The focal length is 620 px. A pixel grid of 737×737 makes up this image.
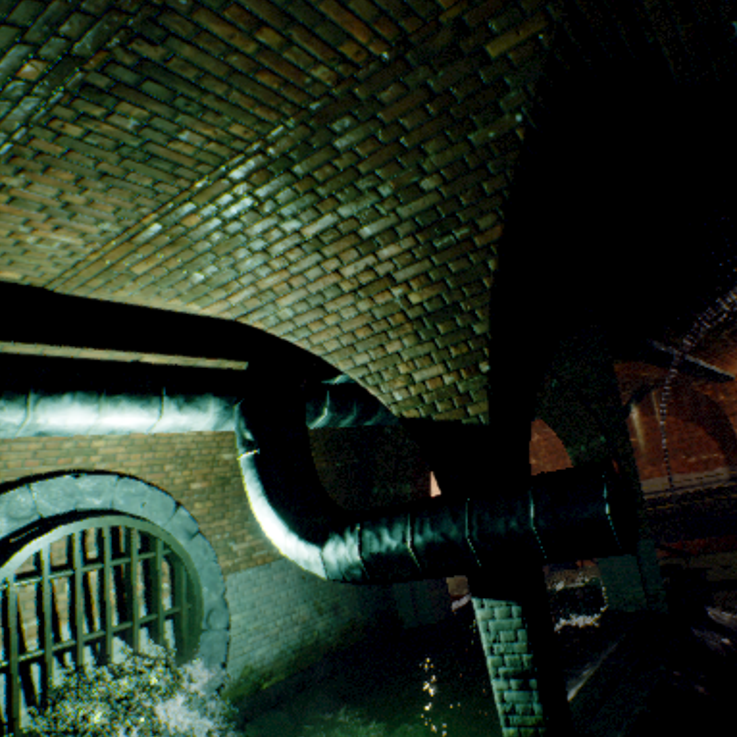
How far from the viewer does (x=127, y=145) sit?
339 cm

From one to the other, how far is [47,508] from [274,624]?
11.8ft

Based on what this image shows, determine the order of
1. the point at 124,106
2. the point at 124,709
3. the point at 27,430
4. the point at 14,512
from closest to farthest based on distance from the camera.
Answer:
the point at 124,106
the point at 27,430
the point at 14,512
the point at 124,709

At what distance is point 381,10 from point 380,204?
119 cm

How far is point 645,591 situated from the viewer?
810cm

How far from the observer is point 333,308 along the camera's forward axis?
4.59 metres

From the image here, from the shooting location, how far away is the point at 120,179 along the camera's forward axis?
3666mm

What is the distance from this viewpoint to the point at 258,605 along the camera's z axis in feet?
28.2

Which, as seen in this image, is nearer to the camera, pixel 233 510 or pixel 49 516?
pixel 49 516

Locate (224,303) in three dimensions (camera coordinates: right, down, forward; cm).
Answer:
(-102, -44, 482)

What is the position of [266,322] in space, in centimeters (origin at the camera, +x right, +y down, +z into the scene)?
(-73, -31, 488)

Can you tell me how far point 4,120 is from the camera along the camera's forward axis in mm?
3057

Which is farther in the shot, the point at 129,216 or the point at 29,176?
the point at 129,216

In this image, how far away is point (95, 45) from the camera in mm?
2734

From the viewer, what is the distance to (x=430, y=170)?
359 centimetres

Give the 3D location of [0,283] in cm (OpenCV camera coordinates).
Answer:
(-243, -52, 464)

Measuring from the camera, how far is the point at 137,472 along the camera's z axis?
753 cm

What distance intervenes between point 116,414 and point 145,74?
9.42 feet

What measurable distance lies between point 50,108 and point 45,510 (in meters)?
4.71

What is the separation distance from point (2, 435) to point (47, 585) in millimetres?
2347

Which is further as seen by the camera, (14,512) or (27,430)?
(14,512)

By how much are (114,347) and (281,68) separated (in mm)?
3685

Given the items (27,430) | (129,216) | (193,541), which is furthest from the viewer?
(193,541)
